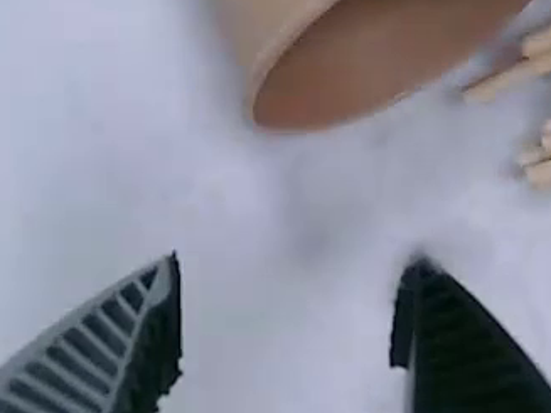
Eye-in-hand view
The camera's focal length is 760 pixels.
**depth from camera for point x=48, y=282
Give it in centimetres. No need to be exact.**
approx. 26 cm

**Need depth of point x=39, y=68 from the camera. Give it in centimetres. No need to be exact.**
approx. 25 cm

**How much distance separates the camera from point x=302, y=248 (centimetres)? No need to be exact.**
approx. 22 cm

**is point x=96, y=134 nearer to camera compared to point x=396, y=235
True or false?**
false

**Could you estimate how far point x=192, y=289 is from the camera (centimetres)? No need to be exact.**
approx. 24 cm

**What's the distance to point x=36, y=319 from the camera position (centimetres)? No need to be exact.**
approx. 27 cm

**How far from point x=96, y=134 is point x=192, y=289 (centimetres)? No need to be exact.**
approx. 6 cm

